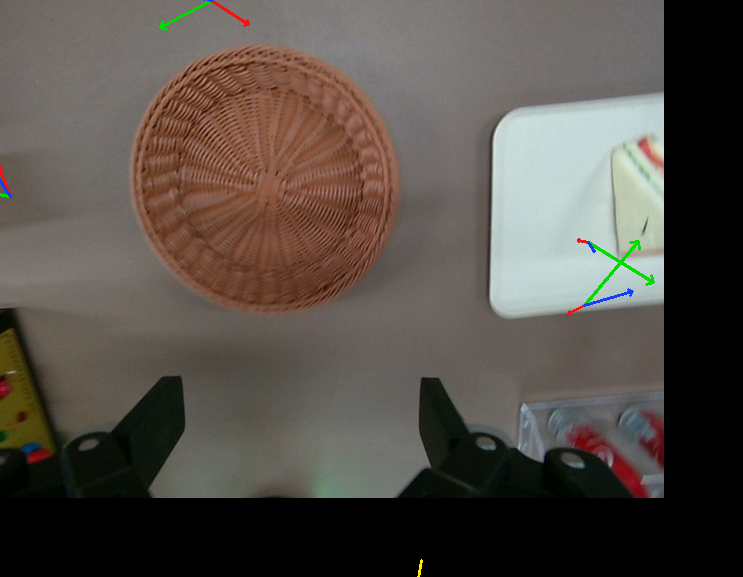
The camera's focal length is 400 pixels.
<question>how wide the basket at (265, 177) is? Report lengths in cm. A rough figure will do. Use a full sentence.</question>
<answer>Edge to edge, the basket at (265, 177) spans 29 centimeters.</answer>
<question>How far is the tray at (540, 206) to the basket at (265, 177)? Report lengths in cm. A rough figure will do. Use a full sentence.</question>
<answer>The actual distance between the tray at (540, 206) and the basket at (265, 177) is close to 34 centimeters.</answer>
